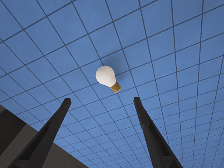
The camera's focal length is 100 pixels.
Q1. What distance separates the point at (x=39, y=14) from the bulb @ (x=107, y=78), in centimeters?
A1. It's about 12.6 centimeters.

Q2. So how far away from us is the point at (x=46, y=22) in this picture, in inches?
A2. 5.4 inches or so.

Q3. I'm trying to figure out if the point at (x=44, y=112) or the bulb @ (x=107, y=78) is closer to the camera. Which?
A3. Going with the bulb @ (x=107, y=78).

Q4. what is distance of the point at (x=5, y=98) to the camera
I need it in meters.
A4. Depth: 0.199 meters.

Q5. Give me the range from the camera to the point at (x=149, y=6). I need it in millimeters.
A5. That's 132 millimeters.

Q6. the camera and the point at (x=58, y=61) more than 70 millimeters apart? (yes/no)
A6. Yes.

